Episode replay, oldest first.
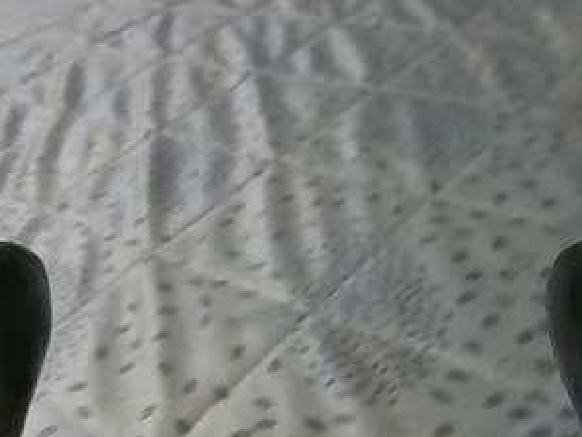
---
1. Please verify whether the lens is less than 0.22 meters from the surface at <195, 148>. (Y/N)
N.
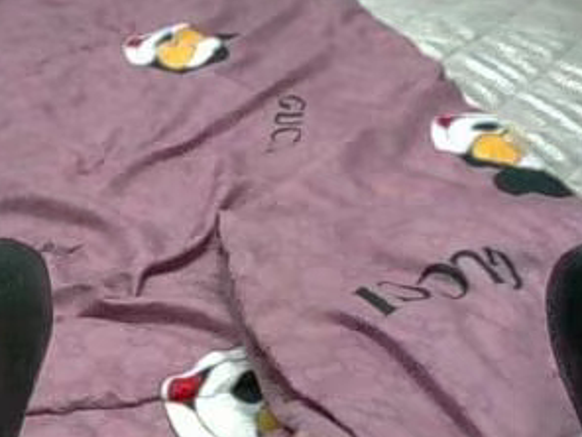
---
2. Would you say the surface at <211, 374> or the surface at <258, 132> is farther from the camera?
The surface at <258, 132>.
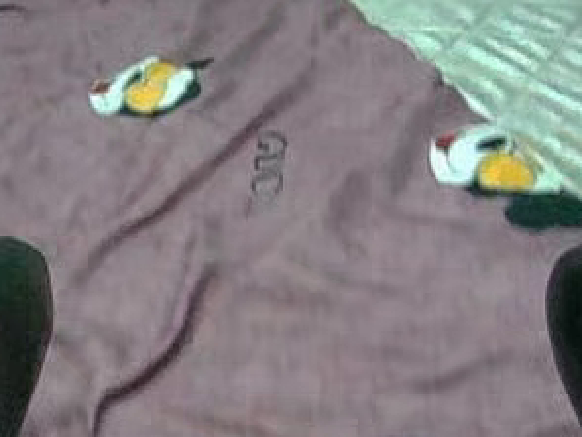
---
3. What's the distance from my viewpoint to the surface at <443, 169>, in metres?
0.512 meters.
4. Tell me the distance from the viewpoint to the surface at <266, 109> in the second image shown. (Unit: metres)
0.635 meters.
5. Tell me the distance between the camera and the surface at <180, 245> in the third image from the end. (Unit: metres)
0.404 meters.
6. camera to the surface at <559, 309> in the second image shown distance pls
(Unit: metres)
0.103 meters.
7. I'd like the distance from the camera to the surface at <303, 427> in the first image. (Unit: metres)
0.292 meters.
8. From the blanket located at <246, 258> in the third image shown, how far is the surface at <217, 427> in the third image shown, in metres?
0.124 meters.
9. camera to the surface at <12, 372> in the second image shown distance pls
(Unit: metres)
0.090 meters.
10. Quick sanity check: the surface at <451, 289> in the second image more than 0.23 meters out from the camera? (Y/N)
Y.
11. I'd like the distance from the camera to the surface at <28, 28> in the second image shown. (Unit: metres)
0.796 meters.
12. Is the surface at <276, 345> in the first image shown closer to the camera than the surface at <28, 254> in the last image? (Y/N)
N.
